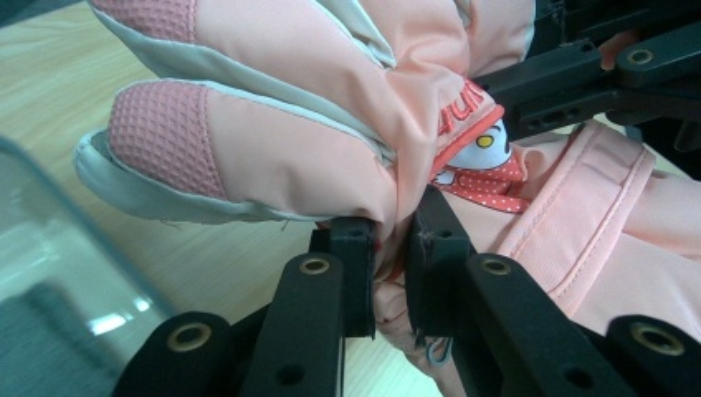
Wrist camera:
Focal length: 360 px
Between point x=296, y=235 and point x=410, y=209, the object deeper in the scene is point x=296, y=235.
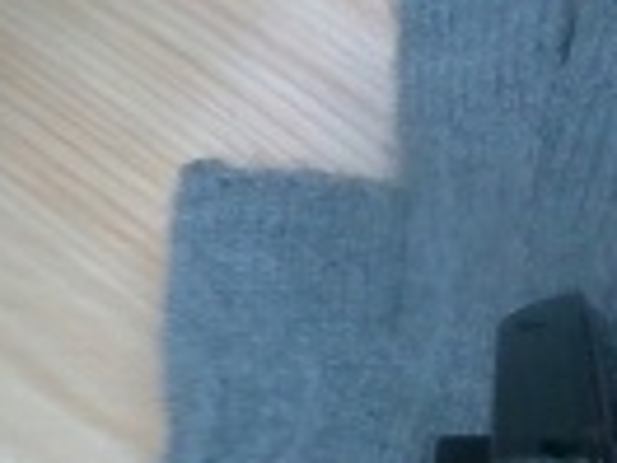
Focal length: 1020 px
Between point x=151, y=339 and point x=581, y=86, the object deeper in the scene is point x=151, y=339.
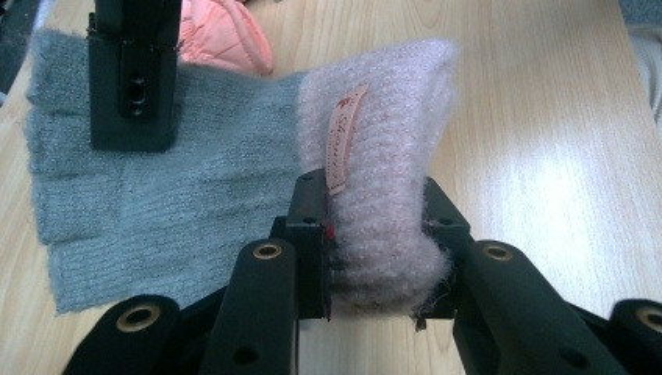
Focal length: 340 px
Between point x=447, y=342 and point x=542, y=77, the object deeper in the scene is point x=542, y=77.
